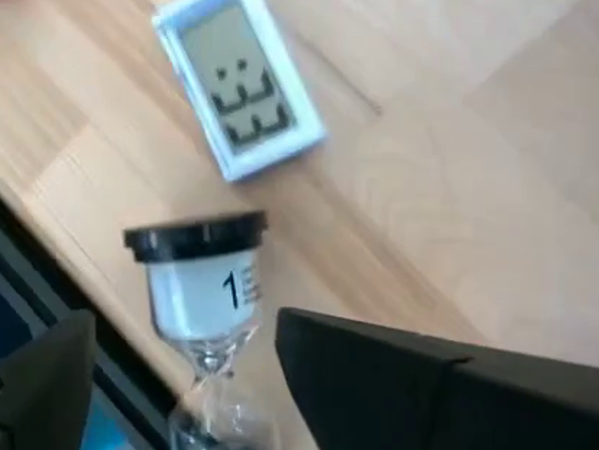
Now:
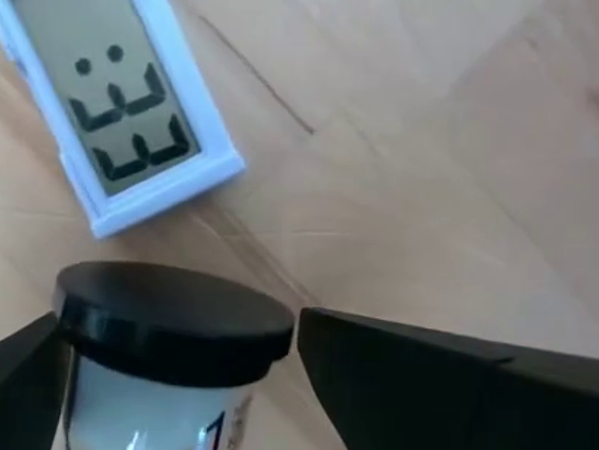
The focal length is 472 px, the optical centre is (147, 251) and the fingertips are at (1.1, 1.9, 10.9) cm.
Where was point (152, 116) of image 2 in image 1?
[265, 104]
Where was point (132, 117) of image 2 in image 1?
[252, 105]
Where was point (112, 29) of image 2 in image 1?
[240, 50]
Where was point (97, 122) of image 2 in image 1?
[229, 109]
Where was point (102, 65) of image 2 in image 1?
[233, 72]
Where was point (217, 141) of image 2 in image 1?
[309, 120]
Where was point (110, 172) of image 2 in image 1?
[236, 140]
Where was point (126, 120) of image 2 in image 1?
[248, 107]
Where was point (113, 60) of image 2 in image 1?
[240, 69]
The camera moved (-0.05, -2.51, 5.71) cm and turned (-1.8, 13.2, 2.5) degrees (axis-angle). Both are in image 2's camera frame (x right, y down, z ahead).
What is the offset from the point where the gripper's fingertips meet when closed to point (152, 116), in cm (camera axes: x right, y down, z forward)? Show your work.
In image 1: (265, 104)
Lens distortion: small
Without the rotation = (265, 104) rotated by (1.8, -13.2, -2.5) degrees = (148, 89)
Disparity in y = 89 − 116 = -27 px
Pixels from centre = 89 − 251 = -162 px
Depth = (focal length × move down − pixels from centre × move ahead) ÷ disparity = (472 × (-2.51) − (-162) × 5.71) ÷ (-27) = (-1184.72 − (-925.02)) ÷ (-27) = -259.7 ÷ (-27) = 9.6 cm
Right of the camera = (x − centre x) × depth ÷ focal length = (152 − 147) × 9.6 ÷ 472 = 0.1 cm
Down from the camera = (y − centre y) × depth ÷ focal length = (116 − 251) × 9.6 ÷ 472 = -2.7 cm
Offset = (right, down, depth) − fingertips = (0.1, -2.7, 9.6) − (1.1, 1.9, 10.9) = (-1.0, -4.6, -1.3) cm
Between the fingers? no
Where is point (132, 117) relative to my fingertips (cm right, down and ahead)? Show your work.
In image 1: (252, 105)
Lens distortion: small
Without the rotation = (252, 105) rotated by (1.8, -13.2, -2.5) degrees = (135, 90)
Disparity in y = 90 − 117 = -27 px
Pixels from centre = 90 − 251 = -161 px
Depth = (focal length × move down − pixels from centre × move ahead) ÷ disparity = (472 × (-2.51) − (-161) × 5.71) ÷ (-27) = (-1184.72 − (-919.31)) ÷ (-27) = -265.41 ÷ (-27) = 9.8 cm
Right of the camera = (x − centre x) × depth ÷ focal length = (132 − 147) × 9.8 ÷ 472 = -0.3 cm
Down from the camera = (y − centre y) × depth ÷ focal length = (117 − 251) × 9.8 ÷ 472 = -2.8 cm
Offset = (right, down, depth) − fingertips = (-0.3, -2.8, 9.8) − (1.1, 1.9, 10.9) = (-1.4, -4.7, -1.1) cm
Between the fingers? no
